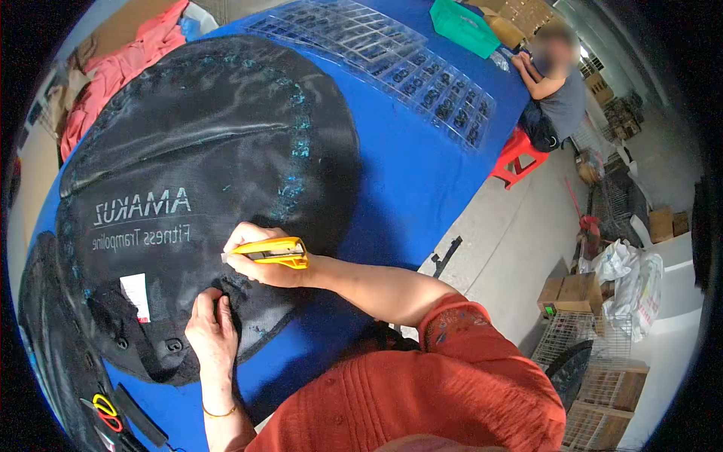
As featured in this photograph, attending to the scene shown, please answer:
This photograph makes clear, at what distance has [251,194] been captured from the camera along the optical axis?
36.7 centimetres

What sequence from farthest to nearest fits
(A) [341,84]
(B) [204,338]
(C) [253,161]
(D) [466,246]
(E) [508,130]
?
(D) [466,246] → (E) [508,130] → (A) [341,84] → (C) [253,161] → (B) [204,338]

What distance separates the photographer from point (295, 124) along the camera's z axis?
0.41 meters

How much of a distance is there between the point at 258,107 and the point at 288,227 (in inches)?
10.99

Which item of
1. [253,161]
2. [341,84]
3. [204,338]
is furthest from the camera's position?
[341,84]

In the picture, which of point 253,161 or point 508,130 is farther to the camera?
point 508,130

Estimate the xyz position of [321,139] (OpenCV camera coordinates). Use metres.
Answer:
(-0.073, -0.189, 0.420)

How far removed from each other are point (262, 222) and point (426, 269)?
3.366ft

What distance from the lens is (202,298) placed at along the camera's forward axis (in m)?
0.27

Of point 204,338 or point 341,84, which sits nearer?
point 204,338

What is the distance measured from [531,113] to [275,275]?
146.6cm

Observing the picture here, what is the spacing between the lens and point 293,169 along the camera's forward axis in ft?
1.29

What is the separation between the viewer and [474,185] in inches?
20.22

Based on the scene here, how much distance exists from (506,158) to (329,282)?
159.7 centimetres

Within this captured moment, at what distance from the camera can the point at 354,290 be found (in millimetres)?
332

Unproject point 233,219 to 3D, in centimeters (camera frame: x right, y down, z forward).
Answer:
(-21.4, -2.7, 35.3)

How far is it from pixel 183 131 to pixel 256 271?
374 mm

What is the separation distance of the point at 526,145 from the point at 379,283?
142.5 centimetres

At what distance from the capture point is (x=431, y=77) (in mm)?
551

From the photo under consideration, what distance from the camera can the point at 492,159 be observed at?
55.0 centimetres

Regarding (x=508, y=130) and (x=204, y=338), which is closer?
(x=204, y=338)

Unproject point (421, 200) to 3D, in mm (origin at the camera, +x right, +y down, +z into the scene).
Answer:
(131, -72, 464)

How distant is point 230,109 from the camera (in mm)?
391
